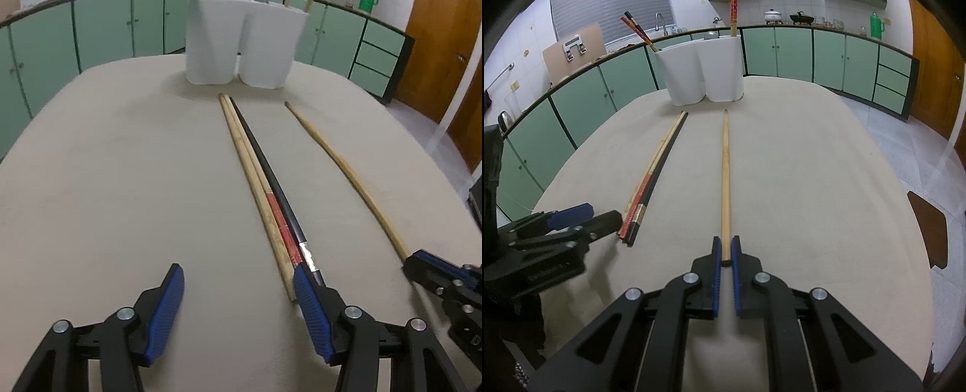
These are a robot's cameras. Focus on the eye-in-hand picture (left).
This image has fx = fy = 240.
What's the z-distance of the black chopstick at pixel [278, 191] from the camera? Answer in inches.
It's roughly 6.6 in from the lens.
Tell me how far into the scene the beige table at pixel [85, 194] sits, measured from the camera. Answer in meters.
Around 0.148 m.
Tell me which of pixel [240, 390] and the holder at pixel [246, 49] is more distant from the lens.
The holder at pixel [246, 49] is the farther one.
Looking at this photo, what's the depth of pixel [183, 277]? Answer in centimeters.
Maybe 12.0 cm.
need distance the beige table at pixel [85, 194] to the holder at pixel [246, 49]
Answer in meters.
0.252 m
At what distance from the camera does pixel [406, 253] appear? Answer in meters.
Roughly 0.145 m from the viewpoint.
